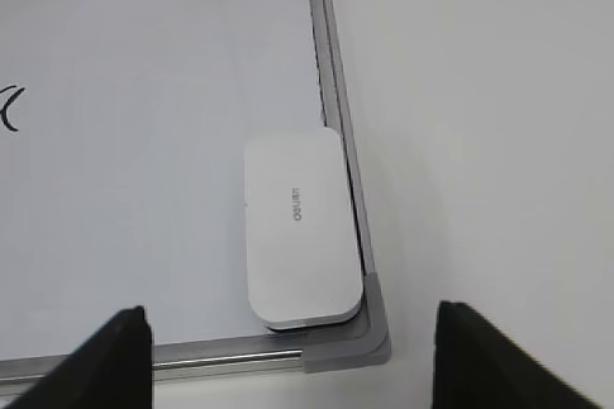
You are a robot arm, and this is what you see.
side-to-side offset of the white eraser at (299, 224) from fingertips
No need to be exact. Right: 10 millimeters.
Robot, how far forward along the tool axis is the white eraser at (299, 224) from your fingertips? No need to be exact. 221 millimeters.
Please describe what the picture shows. A white, rounded rectangular object with small grey lettering rests on the corner of a grey-framed whiteboard on a pale surface, with two dark gripper fingers at the bottom of the view.
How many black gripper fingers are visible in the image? Two
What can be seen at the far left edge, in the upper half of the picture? A curved black marking
